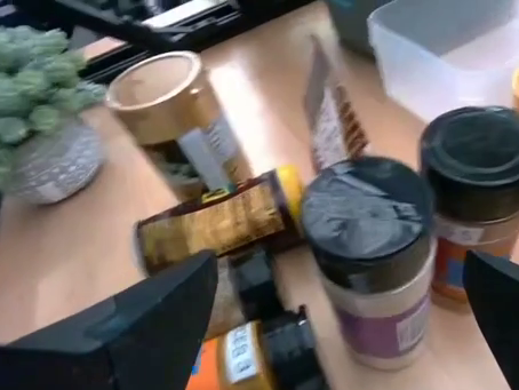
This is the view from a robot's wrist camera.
**Question:** how far till the fingertips are even with the brown-orange packet at column 328, row 109
**Answer:** Around 3.6 in to go.

**Question:** what's the in-plane offset to the gold-lidded jar at column 169, row 97 from the tool tip's line
**Answer:** Move 3.4 in left and 1.6 in up.

**Question:** Along the tool's pointing axis, how far past the tip is the gold-lidded jar at column 169, row 97?
**Answer:** About 4.3 in along the axis.

**Question:** Is the arm lined up on the brown-orange packet at column 328, row 109, give or take 0.6 in?
**Answer:** No.

